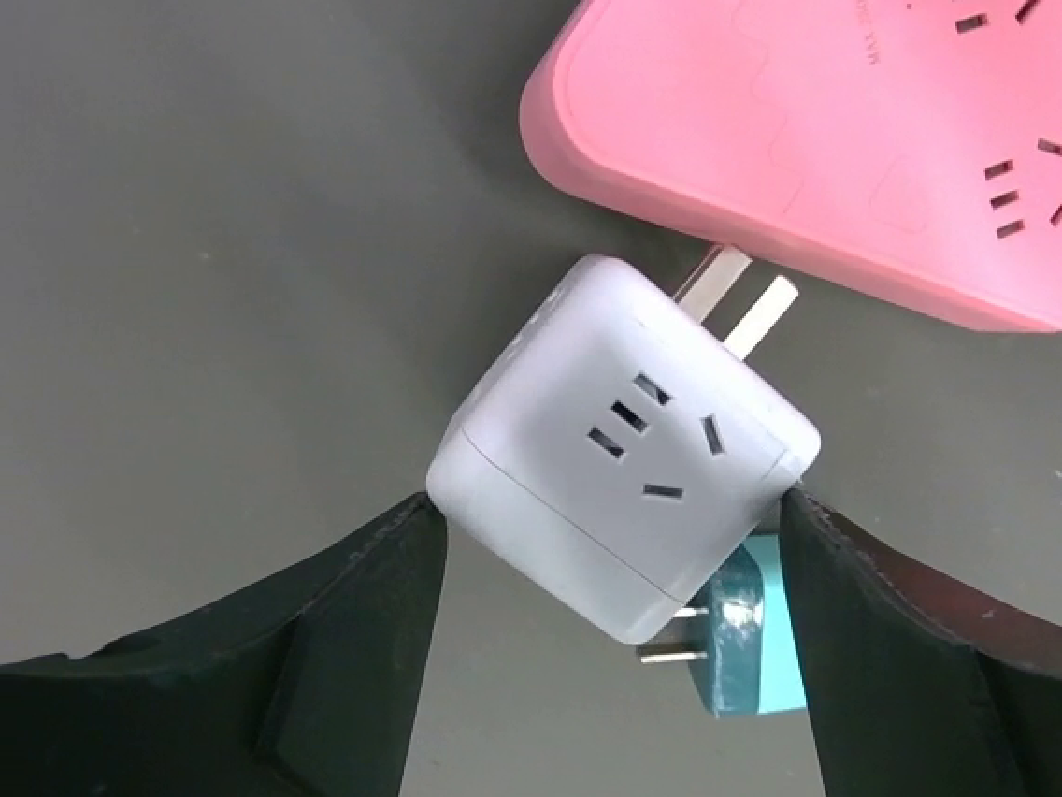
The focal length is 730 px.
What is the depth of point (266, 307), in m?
0.174
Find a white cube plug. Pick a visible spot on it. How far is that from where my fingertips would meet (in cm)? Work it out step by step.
Where the fingertips would meet: at (610, 510), depth ~ 14.9 cm
White cube plug: at (625, 463), depth ~ 13.2 cm
Forward = object depth - fingertip depth = 13.2 - 14.9 = -1.7 cm
Right of the fingertips ~ 0.3 cm
Down from the fingertips ~ -1.1 cm
Straight-line distance = sqrt(forward**2 + right**2 + down**2) = sqrt((-1.7)**2 + 0.3**2 + (-1.1)**2) = 2.0 cm
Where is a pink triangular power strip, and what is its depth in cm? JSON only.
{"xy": [840, 135], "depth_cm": 13.9}
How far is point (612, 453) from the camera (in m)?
0.133
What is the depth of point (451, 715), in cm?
20.5
